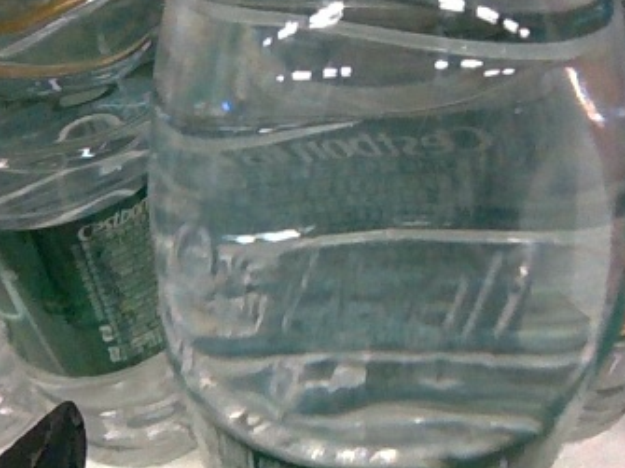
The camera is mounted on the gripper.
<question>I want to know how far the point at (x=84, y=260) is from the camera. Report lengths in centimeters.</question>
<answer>Measured from the camera, the point at (x=84, y=260) is 16.5 cm away.</answer>
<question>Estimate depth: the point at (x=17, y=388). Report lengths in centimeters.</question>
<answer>The range from the camera to the point at (x=17, y=388) is 23.4 cm.</answer>
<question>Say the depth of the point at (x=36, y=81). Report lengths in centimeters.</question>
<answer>The point at (x=36, y=81) appears at a camera distance of 14.3 cm.</answer>
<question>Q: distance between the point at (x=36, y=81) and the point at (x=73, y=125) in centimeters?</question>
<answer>A straight line from the point at (x=36, y=81) to the point at (x=73, y=125) would be 1.1 cm long.</answer>
